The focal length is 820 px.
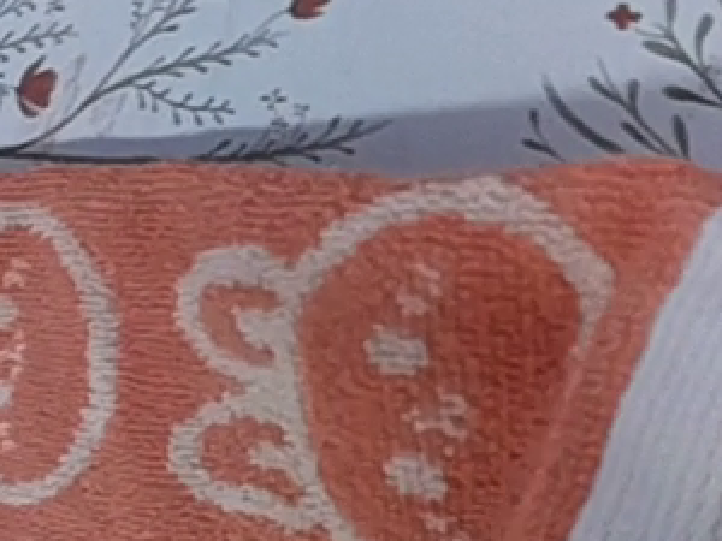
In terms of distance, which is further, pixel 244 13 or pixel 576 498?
pixel 244 13

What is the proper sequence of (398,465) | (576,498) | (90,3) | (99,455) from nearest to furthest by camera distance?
(576,498) → (398,465) → (99,455) → (90,3)

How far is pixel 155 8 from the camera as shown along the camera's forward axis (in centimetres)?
13.5

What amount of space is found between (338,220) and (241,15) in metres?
0.046

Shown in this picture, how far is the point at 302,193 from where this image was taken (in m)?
0.105

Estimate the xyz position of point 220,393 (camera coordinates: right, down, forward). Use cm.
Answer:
(-1.9, 1.6, 10.9)

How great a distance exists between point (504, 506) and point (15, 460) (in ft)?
0.268

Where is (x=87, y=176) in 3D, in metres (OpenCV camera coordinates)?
(-0.043, -0.015, 0.124)

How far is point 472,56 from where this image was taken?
11.0cm

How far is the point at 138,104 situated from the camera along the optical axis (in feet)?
0.437

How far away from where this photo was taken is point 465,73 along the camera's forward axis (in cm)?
11.0

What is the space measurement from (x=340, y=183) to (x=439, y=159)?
15mm

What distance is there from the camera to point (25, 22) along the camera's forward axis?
15.0cm

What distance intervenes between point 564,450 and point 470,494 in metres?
0.020

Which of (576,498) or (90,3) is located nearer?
(576,498)

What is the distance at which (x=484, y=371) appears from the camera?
3.63 inches

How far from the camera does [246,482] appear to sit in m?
0.106

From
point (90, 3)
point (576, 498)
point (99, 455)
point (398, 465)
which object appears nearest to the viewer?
point (576, 498)

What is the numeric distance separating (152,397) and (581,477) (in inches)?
2.54

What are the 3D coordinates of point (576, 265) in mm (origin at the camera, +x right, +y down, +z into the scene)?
(23, -1, 87)

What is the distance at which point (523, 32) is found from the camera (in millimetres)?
108

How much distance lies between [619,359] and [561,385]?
0.013 meters

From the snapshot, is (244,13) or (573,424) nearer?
(573,424)
